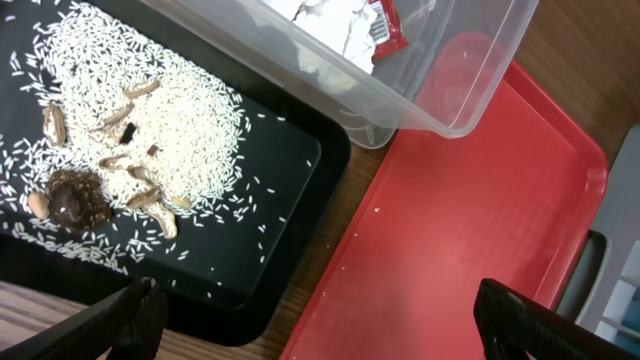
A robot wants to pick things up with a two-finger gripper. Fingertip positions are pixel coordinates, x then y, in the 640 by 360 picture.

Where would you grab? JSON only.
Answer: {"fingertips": [[38, 216], [115, 192]]}

